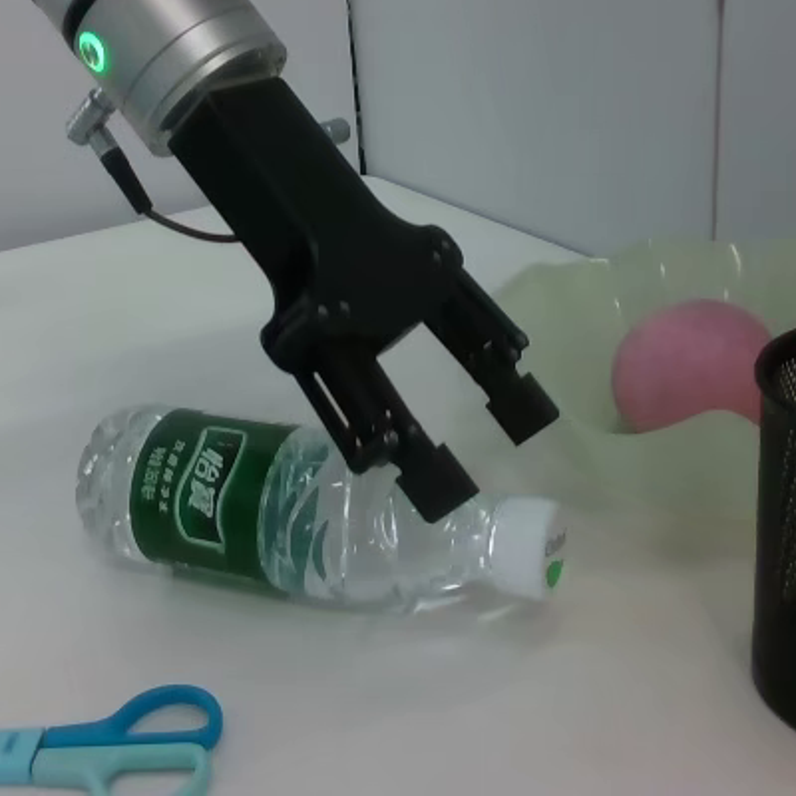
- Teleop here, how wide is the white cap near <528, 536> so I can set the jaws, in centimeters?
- Around 2.5 centimeters across.
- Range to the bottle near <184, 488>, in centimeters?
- About 42.7 centimeters from the camera.
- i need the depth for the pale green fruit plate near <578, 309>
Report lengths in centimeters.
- It's about 57.8 centimeters away.
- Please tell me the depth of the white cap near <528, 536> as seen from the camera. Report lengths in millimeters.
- About 394 millimeters.
